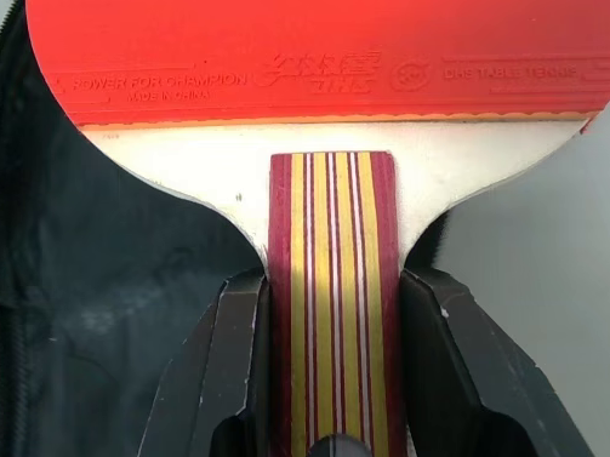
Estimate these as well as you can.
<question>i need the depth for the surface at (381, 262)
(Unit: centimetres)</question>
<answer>Approximately 8.9cm.</answer>
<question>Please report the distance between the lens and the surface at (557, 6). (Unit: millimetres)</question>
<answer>Approximately 99mm.</answer>
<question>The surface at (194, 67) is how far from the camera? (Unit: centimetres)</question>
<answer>Approximately 10.1cm.</answer>
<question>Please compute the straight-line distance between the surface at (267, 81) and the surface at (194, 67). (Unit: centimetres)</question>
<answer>Approximately 1.6cm.</answer>
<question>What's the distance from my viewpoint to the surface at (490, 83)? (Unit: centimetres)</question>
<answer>Approximately 10.0cm.</answer>
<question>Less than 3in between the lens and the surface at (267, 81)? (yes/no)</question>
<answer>No.</answer>
